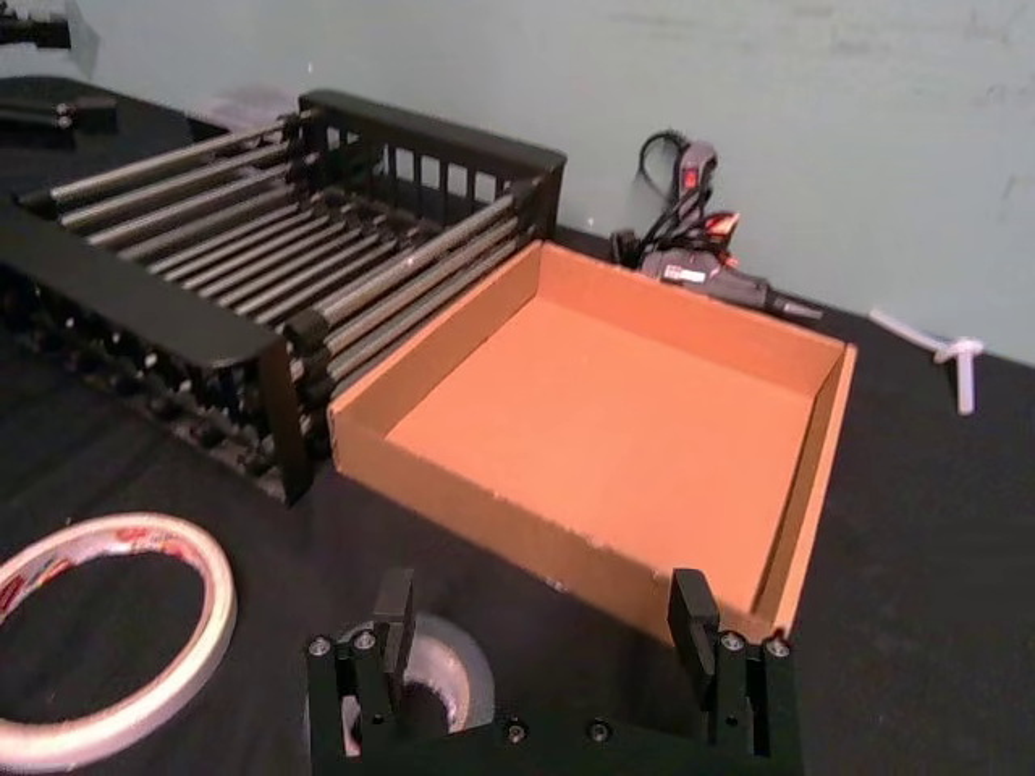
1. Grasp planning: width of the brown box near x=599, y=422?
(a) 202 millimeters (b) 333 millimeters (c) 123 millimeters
(a)
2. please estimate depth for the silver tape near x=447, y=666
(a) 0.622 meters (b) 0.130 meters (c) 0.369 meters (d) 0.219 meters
(d)
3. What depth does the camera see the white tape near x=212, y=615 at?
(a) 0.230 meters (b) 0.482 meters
(a)
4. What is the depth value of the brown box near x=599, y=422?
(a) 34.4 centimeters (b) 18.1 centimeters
(a)
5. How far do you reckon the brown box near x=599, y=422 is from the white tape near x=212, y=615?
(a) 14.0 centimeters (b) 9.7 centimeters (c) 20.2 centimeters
(c)
